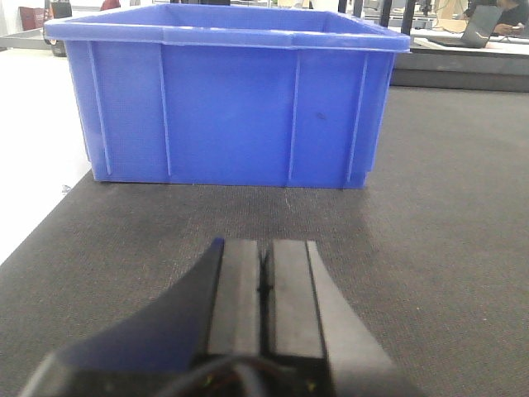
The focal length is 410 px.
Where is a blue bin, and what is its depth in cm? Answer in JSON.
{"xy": [195, 94], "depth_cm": 41.6}
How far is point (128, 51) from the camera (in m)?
0.392
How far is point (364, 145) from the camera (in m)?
0.452
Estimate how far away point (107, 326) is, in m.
0.270
